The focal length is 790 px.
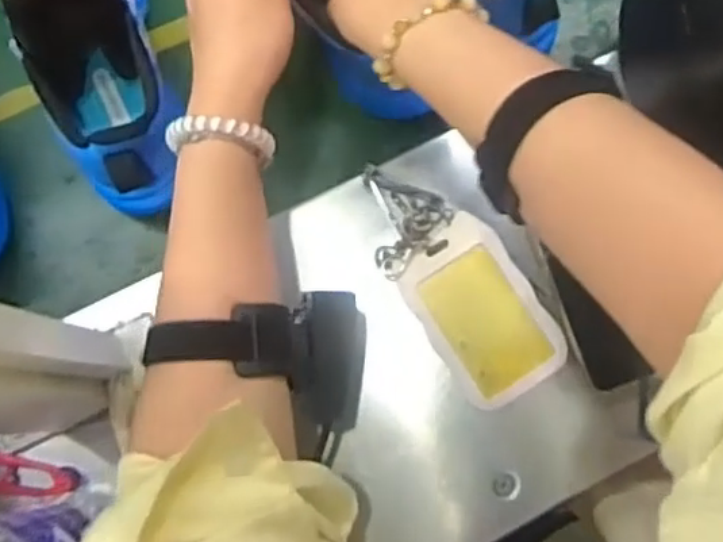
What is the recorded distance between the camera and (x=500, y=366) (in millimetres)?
493

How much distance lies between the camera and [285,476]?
373mm

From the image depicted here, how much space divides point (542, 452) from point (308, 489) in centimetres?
17.0

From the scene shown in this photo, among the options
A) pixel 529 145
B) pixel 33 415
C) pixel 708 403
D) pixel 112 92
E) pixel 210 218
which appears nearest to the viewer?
pixel 708 403

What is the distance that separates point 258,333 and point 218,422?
6.6cm

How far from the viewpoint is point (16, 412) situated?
0.484m

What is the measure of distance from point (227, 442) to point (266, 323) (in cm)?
7.4

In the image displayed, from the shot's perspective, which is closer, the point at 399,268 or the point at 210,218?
the point at 210,218

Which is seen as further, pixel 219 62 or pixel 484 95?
pixel 219 62

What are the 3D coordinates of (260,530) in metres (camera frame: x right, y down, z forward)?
(-0.042, 0.110, 0.362)

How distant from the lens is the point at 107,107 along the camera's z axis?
0.534 meters

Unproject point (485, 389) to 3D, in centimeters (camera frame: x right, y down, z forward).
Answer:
(7.7, 7.1, 49.2)

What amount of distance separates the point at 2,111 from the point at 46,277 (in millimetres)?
128

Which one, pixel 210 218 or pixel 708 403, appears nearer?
pixel 708 403

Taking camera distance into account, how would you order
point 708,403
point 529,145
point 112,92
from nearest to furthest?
1. point 708,403
2. point 529,145
3. point 112,92

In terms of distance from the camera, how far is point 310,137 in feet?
1.862

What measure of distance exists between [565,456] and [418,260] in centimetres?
14.8

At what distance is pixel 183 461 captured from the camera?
343 mm

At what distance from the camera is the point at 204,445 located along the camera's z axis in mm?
347

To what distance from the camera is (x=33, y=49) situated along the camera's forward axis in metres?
0.471

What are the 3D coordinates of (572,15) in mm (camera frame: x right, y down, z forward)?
(158, -191, 564)

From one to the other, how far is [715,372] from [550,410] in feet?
0.782

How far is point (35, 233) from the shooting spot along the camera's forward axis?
55.6 cm
